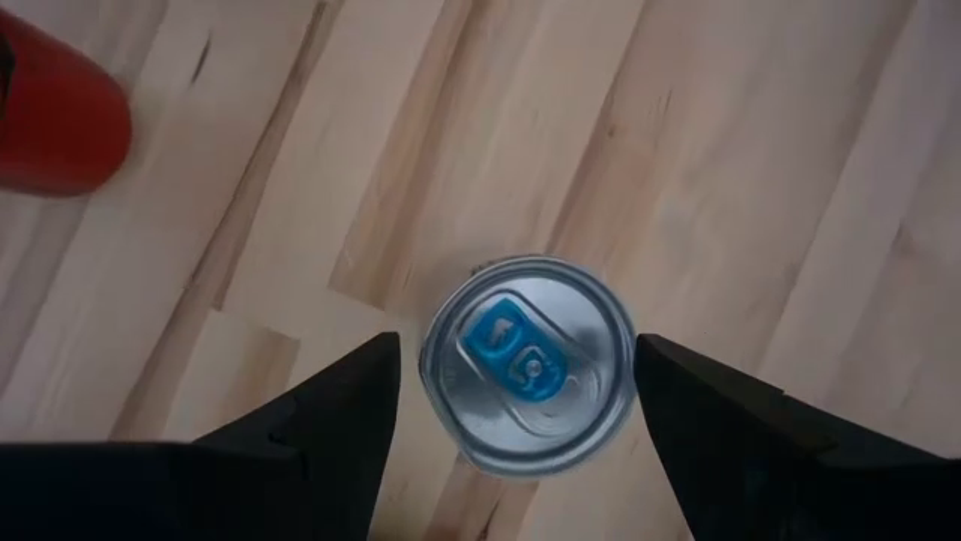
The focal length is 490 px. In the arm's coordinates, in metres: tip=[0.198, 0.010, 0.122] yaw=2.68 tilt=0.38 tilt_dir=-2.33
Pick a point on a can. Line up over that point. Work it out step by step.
Can: pixel (529, 343)
Spot straight below the gripper: (518, 352)
Error right in the image ≈ 0.002 m
Error up in the image ≈ 0.002 m
Image right, in the arm's axes = (cos(yaw), sin(yaw)) = (cos(2.68), sin(2.68)) = (-0.895, 0.445)
Image up, in the arm's axes = (-sin(yaw), cos(yaw)) = (-0.445, -0.895)
Move = error right * image right + error up * image up = 0.002 * (-0.895, 0.445) + 0.002 * (-0.445, -0.895) = (-0.003, -0.001) m
Target = tip + move = (0.198, 0.010) + (-0.003, -0.001) = (0.195, 0.009) m
Length of the move = sqrt((-0.003)^2 + (-0.001)^2) = 0.003 m
Lined up already (within 0.02 m)? 0.003 < 0.02, so yes
